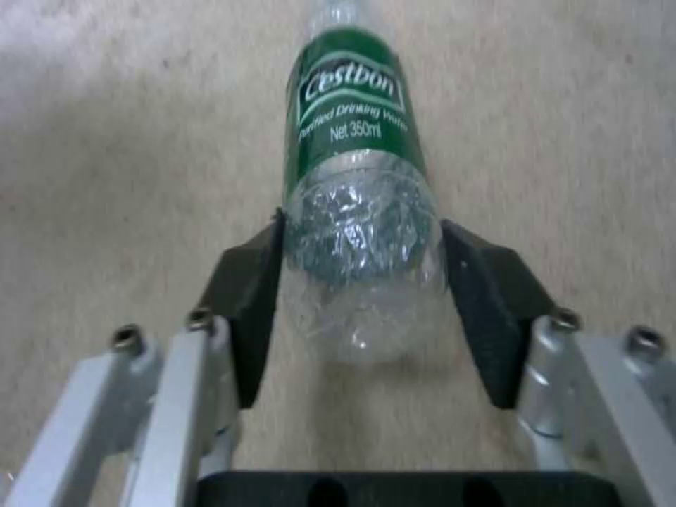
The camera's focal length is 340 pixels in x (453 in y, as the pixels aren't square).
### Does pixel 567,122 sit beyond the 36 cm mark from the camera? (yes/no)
no

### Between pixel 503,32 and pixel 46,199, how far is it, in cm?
26.6 cm

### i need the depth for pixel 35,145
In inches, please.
8.4 in

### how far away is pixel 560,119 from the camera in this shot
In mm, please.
159 mm

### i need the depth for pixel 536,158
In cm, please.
15.3 cm

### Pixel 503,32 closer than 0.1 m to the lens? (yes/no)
no

